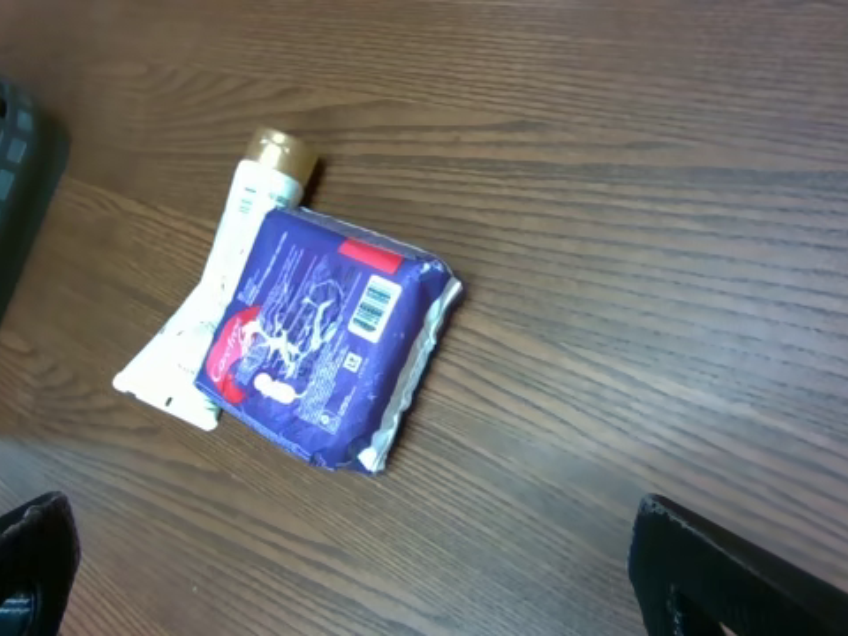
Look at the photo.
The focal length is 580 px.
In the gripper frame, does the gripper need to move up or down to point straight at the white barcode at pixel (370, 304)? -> down
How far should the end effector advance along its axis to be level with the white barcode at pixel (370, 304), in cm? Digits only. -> 20.9
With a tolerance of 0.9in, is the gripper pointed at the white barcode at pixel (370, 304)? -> No.
